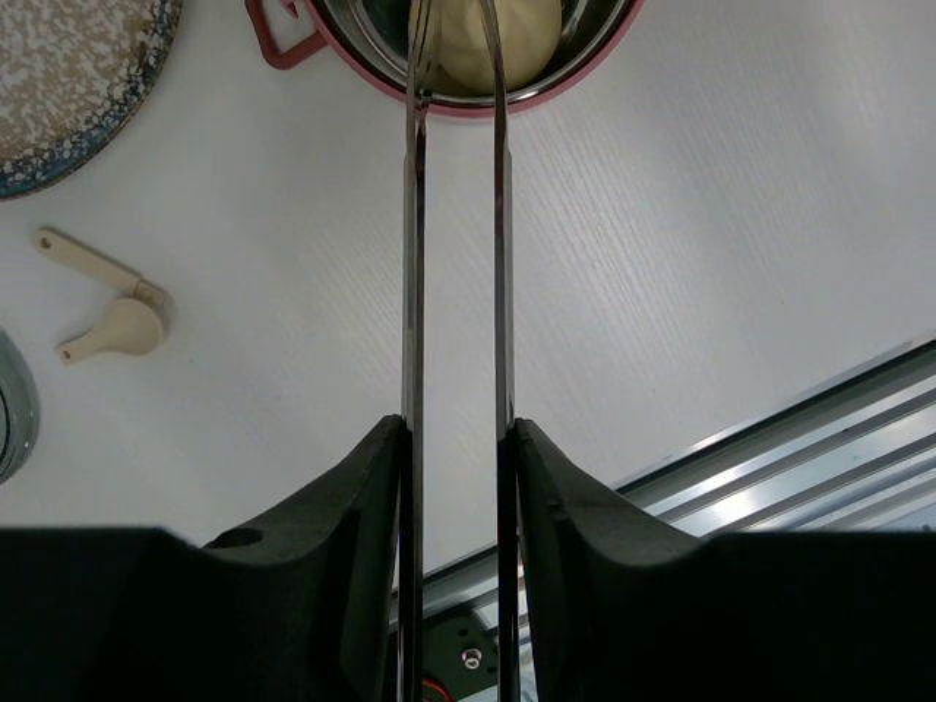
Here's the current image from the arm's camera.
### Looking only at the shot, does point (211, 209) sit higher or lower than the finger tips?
Higher.

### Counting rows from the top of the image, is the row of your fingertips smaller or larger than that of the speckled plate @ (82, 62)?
Larger.

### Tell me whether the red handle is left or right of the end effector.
Left.

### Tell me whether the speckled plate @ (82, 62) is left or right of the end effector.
Left.

